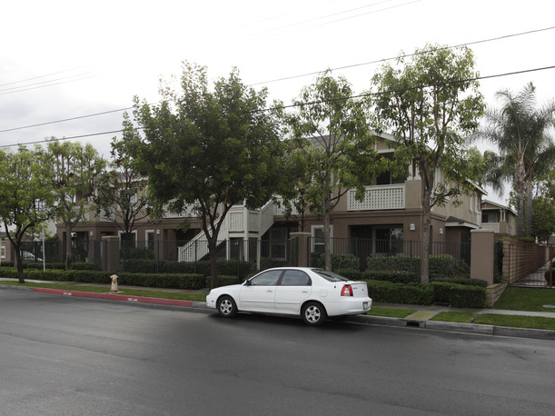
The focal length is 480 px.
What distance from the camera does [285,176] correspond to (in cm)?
1685

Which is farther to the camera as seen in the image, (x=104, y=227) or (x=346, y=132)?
(x=104, y=227)

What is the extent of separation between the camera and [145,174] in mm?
16378

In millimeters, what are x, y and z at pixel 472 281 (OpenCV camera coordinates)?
(6158, 2306, 15193)

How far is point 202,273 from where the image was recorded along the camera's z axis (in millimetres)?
21285

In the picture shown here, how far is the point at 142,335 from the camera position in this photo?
989 centimetres

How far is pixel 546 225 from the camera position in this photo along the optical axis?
51.6m

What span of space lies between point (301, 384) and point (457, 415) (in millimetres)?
1998

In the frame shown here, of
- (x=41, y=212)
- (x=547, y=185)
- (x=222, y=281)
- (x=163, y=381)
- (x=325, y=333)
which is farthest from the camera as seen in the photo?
(x=547, y=185)

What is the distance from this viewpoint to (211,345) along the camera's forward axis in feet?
29.5

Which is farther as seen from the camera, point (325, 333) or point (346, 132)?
point (346, 132)

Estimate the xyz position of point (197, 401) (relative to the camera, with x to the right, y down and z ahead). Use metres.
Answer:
(-0.94, 2.28, 5.64)

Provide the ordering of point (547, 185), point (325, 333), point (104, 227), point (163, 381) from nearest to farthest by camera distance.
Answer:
point (163, 381), point (325, 333), point (104, 227), point (547, 185)

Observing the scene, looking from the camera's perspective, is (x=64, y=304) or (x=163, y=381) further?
(x=64, y=304)

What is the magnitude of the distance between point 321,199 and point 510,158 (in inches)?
693

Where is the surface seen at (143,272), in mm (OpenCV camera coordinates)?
(-6518, 3169, 23290)

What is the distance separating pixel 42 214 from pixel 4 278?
6.40 meters

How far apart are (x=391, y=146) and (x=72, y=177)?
1978 centimetres

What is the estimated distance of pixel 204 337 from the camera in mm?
9809

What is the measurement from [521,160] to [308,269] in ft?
68.0

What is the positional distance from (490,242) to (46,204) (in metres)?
20.2

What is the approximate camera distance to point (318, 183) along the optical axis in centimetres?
1762

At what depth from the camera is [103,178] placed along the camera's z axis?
26746 mm
